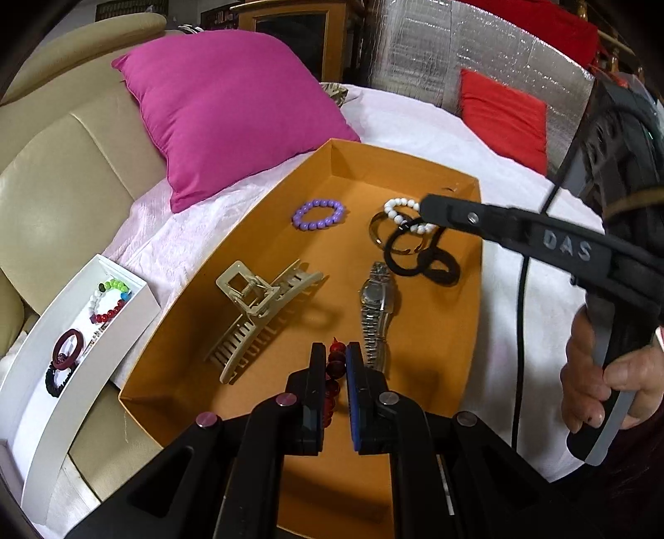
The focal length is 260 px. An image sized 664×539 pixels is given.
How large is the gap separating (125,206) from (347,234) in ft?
1.071

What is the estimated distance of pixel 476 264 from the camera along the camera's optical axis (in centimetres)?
19.0

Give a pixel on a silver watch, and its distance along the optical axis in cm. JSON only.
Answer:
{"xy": [376, 307], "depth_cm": 21.1}

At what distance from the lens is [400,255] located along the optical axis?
0.254m

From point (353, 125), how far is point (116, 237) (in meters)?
0.564

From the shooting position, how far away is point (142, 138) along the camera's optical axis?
270 millimetres

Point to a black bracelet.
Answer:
(56,379)

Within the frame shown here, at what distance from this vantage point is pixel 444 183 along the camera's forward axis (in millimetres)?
284

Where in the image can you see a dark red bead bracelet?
(335, 373)

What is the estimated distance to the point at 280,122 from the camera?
33.5 centimetres

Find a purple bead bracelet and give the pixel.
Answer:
[318, 214]

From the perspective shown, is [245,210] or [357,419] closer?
[357,419]

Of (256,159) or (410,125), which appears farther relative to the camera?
(410,125)

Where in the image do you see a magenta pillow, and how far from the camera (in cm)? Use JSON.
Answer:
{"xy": [233, 112], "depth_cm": 27.7}

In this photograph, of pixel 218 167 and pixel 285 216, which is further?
pixel 218 167

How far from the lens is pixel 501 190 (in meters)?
0.398

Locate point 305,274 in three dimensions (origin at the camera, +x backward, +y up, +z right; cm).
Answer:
(-23.1, 0.9, -2.4)

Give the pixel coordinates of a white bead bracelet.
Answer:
(401, 210)

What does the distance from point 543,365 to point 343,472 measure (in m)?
0.219

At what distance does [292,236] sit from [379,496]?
257 mm

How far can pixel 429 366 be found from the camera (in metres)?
0.191

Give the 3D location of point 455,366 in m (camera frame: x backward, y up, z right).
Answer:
(-0.156, -0.057, 0.086)

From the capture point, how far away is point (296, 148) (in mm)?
382
